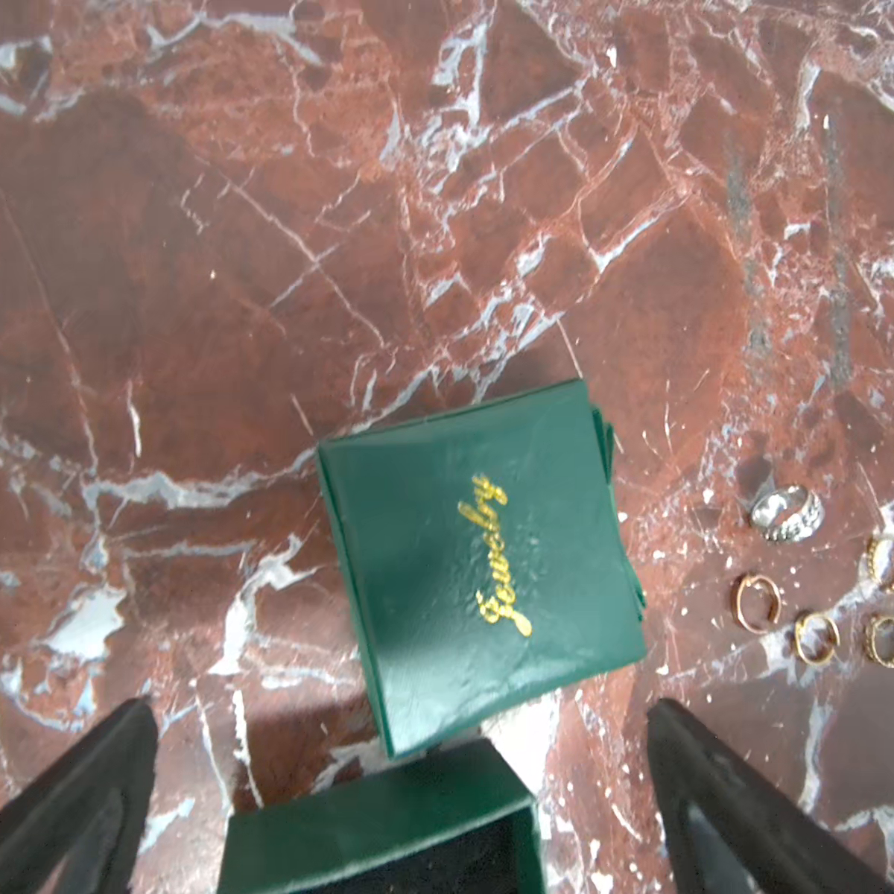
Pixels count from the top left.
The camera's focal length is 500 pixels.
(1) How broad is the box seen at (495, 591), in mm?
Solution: About 83 millimetres
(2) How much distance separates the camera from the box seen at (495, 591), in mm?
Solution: About 145 millimetres
